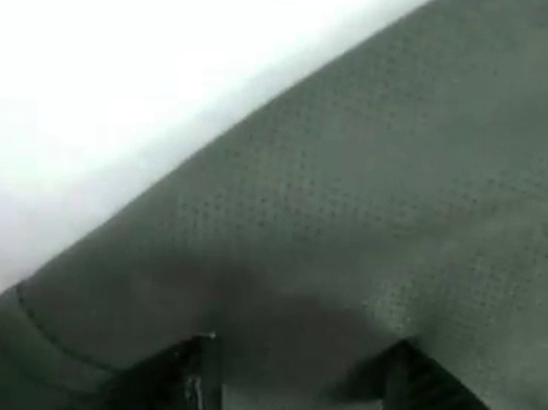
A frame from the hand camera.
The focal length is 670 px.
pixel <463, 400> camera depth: 0.106 m
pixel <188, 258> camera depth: 0.119 m
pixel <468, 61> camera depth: 0.114 m
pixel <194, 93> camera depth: 0.121 m
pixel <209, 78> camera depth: 0.120 m
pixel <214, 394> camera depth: 0.119 m
